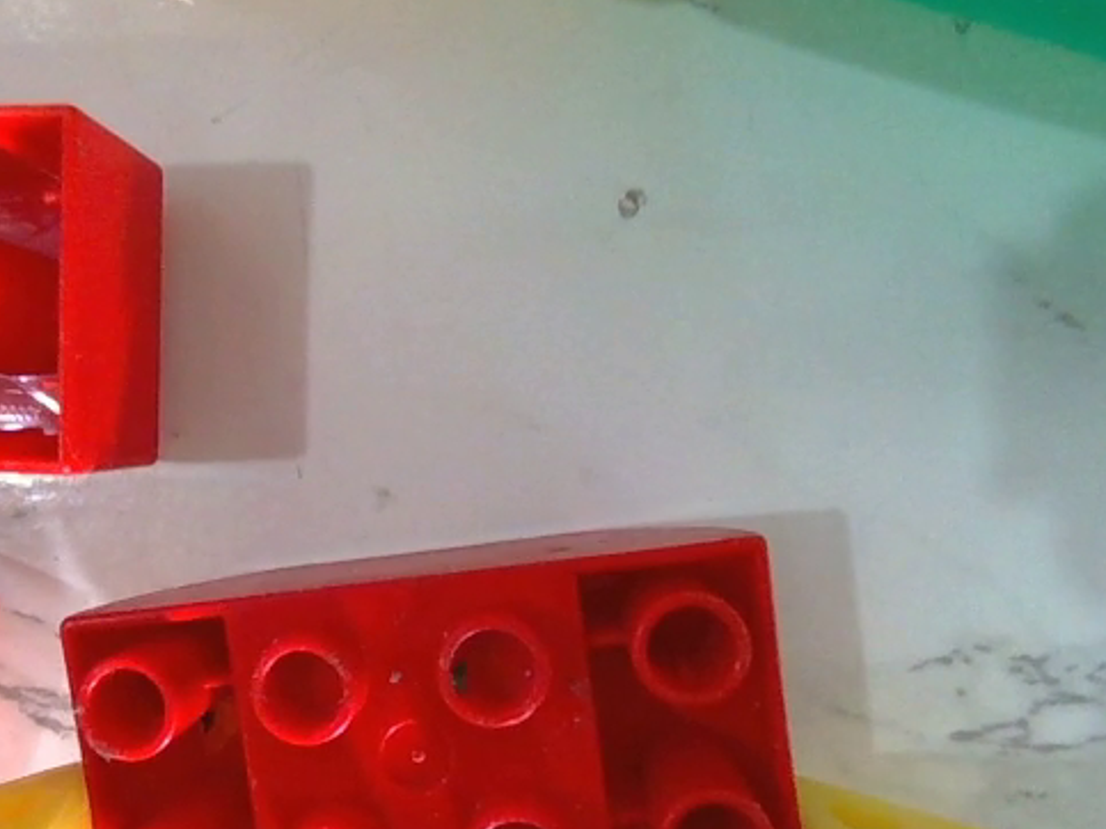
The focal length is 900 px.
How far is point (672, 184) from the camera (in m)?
0.09
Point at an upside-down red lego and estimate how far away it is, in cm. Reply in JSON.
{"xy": [443, 743], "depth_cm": 7.3}
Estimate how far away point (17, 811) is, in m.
0.08
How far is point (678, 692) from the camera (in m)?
0.07
